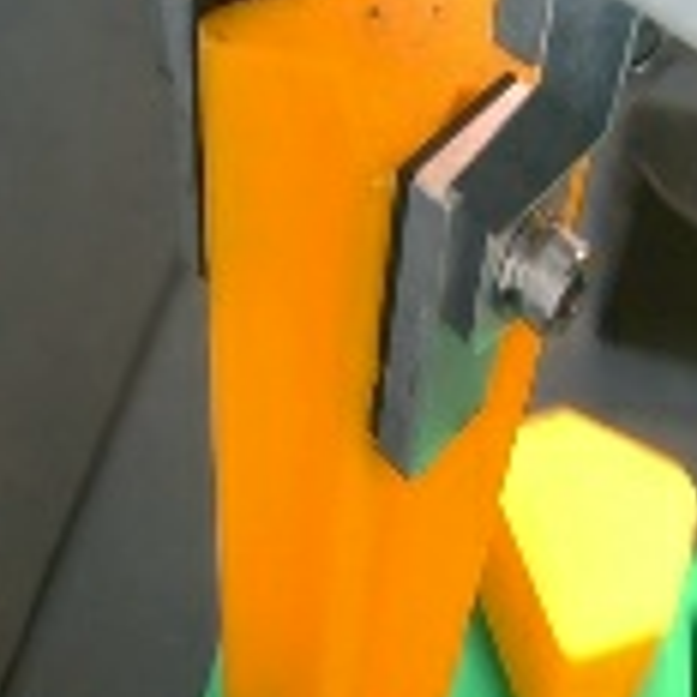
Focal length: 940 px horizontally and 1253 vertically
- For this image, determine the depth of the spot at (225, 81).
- 13 cm.
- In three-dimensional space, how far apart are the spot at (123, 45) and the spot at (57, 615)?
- 22 cm.
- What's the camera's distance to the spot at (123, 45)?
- 48 cm.
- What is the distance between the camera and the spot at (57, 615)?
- 37 cm.
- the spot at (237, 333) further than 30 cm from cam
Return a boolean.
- False
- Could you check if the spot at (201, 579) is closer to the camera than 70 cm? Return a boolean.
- True
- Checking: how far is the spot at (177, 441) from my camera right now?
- 42 cm.
